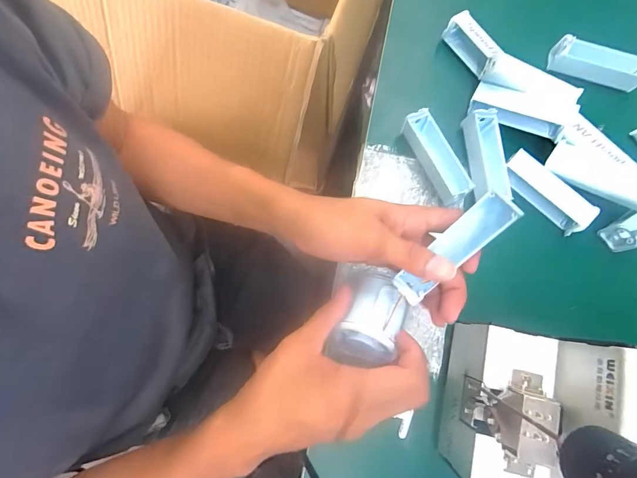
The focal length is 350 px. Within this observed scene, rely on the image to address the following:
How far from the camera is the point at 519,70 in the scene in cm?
36.7

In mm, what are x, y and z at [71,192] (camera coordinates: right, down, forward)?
(-154, -29, 219)

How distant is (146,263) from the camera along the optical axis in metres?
0.300

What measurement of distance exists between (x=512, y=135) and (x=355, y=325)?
0.288 metres

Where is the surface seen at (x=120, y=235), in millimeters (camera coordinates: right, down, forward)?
(-150, -2, 267)

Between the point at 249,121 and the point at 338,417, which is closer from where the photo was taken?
the point at 338,417

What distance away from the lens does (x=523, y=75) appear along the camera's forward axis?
36.8 centimetres

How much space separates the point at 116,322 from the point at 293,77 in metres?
0.258

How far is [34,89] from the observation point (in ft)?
0.670

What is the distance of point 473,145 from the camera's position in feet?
1.297

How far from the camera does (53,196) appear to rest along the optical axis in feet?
0.684

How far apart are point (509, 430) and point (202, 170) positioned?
12.93 inches

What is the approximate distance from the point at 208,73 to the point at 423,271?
0.918 feet

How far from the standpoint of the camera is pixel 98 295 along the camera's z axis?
0.254 metres

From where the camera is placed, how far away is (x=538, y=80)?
0.368m

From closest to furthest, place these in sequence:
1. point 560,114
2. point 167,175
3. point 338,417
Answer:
point 338,417 → point 167,175 → point 560,114

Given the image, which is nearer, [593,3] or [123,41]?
[123,41]

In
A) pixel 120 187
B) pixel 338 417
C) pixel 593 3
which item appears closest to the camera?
pixel 338 417

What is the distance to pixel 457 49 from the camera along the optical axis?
1.373 feet

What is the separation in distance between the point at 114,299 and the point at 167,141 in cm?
16.0

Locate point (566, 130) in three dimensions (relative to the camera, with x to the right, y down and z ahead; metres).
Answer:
(0.270, -0.118, 0.382)

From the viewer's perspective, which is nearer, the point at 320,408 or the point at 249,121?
the point at 320,408

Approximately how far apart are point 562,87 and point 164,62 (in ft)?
1.352
